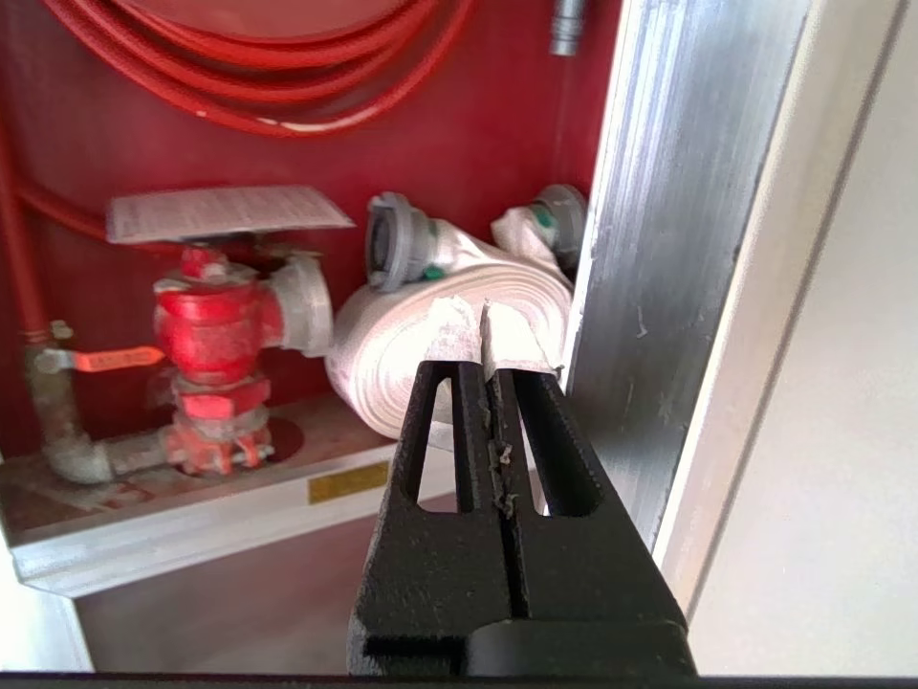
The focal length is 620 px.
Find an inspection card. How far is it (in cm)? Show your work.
Pixel: (224, 212)
Opposite edges: (106, 222), (334, 204)
Size in pixels = √((334 − 106)² + (222 − 204)²) = 229 px
Actual size ≈ 20.1 cm
Depth = focal length × actual size / size in pixels = 620 × 20.1 / 229 = 54.4 cm
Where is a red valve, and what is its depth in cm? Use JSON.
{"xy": [212, 329], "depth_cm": 58.5}
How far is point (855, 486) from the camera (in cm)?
54.6
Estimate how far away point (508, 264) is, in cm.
71.3
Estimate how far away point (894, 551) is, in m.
0.524
